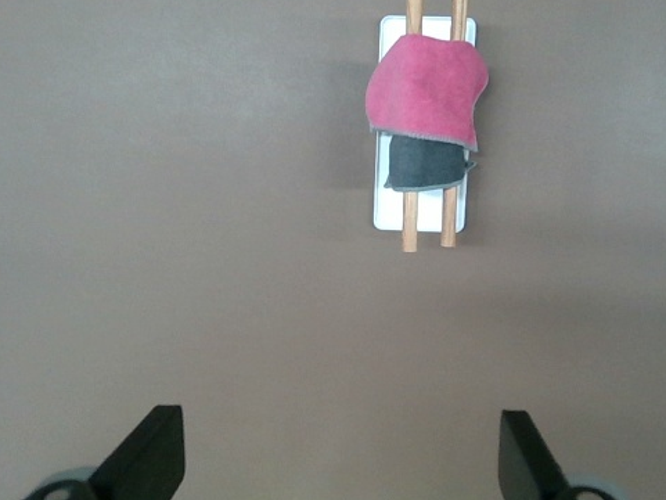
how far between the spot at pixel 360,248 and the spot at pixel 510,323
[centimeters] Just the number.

20.4

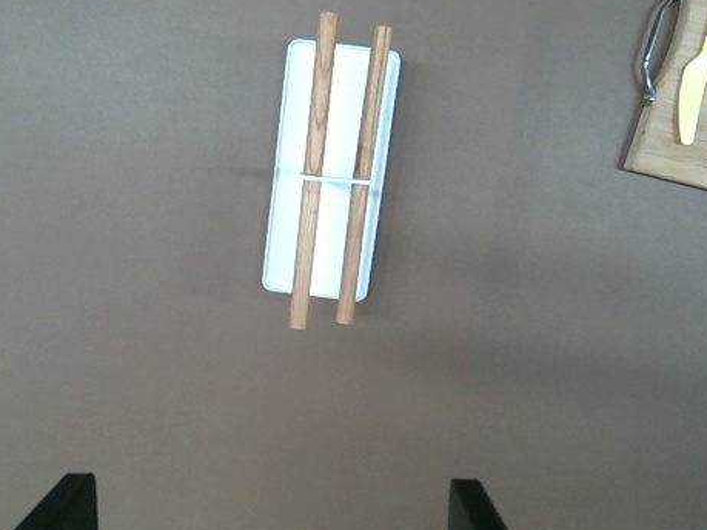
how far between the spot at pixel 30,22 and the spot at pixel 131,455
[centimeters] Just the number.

44.6

